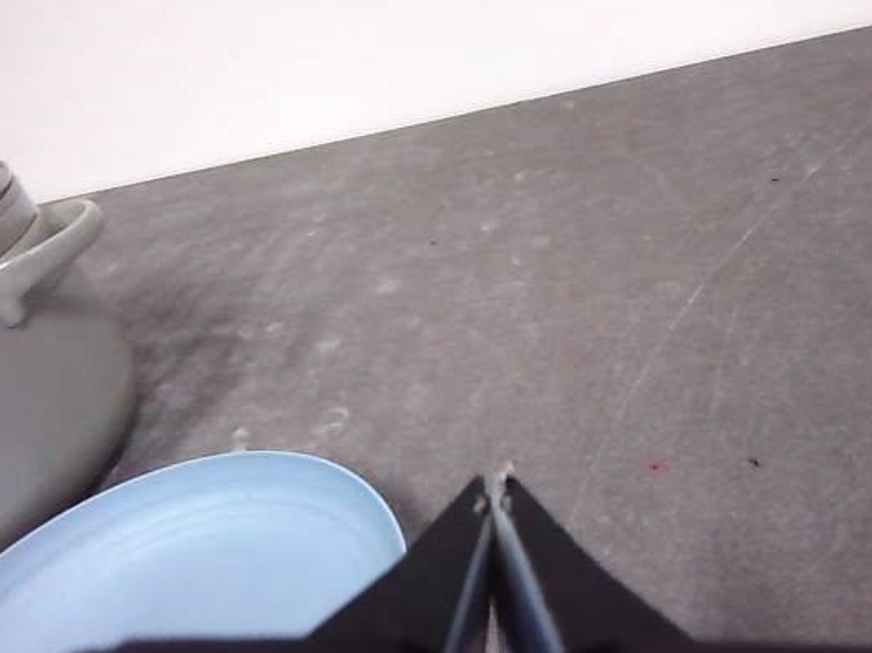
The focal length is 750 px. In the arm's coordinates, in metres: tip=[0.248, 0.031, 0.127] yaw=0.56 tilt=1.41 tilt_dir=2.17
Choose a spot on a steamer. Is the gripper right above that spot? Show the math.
Steamer: pixel (25, 378)
Where the gripper would land: below the picture
Error right in the picture ≈ -0.207 m
Error up in the picture ≈ 0.162 m
Picture right, in the arm's axes = (cos(yaw), sin(yaw)) = (cos(0.56), sin(0.56)) = (0.847, 0.531)
Picture up, in the arm's axes = (-sin(yaw), cos(yaw)) = (-0.531, 0.847)
Move = error right × picture right + error up × picture up = -0.207 × (0.847, 0.531) + 0.162 × (-0.531, 0.847) = (-0.261, 0.027) m
Goal = tip + move = (0.248, 0.031) + (-0.261, 0.027) = (-0.013, 0.058) m
Distance to move = √((-0.261)² + 0.027²) = 0.262 m
Lined up (within 0.02 m)? 0.262 ≥ 0.02, so no
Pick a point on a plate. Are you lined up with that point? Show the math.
Plate: pixel (166, 592)
Where the gripper would land: below the picture
Error right in the picture ≈ -0.153 m
Error up in the picture ≈ 0.103 m
Picture right, in the arm's axes = (cos(yaw), sin(yaw)) = (cos(0.56), sin(0.56)) = (0.847, 0.531)
Picture up, in the arm's axes = (-sin(yaw), cos(yaw)) = (-0.531, 0.847)
Move = error right × picture right + error up × picture up = -0.153 × (0.847, 0.531) + 0.103 × (-0.531, 0.847) = (-0.184, 0.006) m
Goal = tip + move = (0.248, 0.031) + (-0.184, 0.006) = (0.064, 0.037) m
Distance to move = √((-0.184)² + 0.006²) = 0.184 m
Lined up (within 0.02 m)? 0.184 ≥ 0.02, so no
